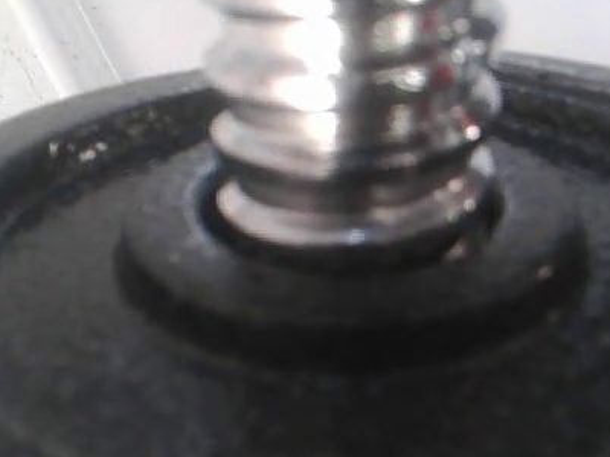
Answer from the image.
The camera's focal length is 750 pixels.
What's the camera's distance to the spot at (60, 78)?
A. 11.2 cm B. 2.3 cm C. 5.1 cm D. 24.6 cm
D. 24.6 cm
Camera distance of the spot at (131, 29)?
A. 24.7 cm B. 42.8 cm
A. 24.7 cm
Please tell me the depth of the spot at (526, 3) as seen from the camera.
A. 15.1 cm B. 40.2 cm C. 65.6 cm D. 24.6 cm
D. 24.6 cm
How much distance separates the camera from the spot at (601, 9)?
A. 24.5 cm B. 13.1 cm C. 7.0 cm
A. 24.5 cm
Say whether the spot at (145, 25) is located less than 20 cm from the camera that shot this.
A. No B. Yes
A. No
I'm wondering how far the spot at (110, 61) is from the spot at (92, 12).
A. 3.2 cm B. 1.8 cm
B. 1.8 cm
